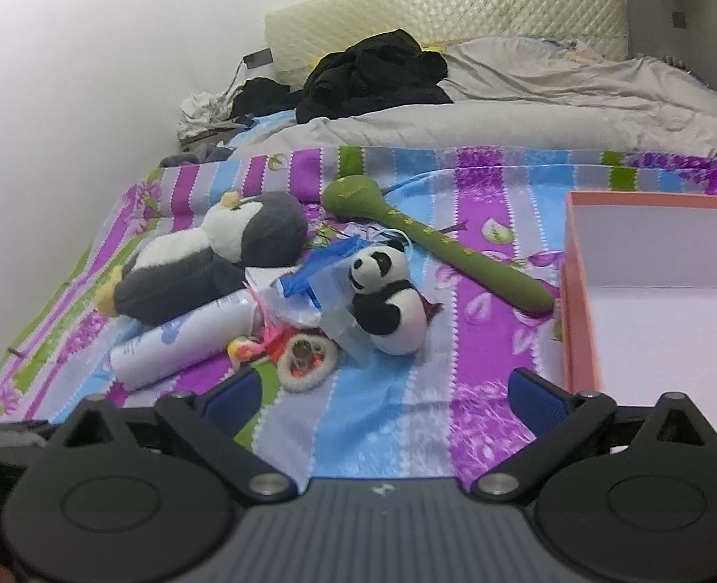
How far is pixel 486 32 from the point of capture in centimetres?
146.1

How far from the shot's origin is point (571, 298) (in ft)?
0.98

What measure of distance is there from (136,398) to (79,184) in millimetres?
1204

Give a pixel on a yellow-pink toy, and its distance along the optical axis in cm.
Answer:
[245,348], 41.9 cm

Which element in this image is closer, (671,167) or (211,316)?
(211,316)

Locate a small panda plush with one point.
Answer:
[387,302]

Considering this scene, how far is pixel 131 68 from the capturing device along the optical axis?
1325 millimetres

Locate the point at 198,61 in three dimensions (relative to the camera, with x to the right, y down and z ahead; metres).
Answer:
(-0.917, -1.267, 1.774)

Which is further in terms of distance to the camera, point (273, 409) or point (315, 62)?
point (315, 62)

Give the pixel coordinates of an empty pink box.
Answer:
(579,321)

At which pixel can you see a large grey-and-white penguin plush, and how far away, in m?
[211,258], 0.496 m

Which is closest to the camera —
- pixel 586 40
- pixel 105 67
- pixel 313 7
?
pixel 105 67

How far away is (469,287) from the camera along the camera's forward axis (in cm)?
43.1

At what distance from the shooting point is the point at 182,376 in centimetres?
42.8

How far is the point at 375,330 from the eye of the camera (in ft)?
1.10

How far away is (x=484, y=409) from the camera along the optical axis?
0.30 m

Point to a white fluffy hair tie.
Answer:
(305, 366)

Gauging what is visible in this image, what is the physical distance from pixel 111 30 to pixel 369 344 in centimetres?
178.0

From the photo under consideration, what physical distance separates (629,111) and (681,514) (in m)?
0.88

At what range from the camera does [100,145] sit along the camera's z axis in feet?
4.05

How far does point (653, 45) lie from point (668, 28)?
15.6 centimetres

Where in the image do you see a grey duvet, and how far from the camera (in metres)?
(536, 106), 0.623 metres

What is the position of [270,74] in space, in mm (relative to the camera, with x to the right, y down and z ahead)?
(-496, -1172, 1854)
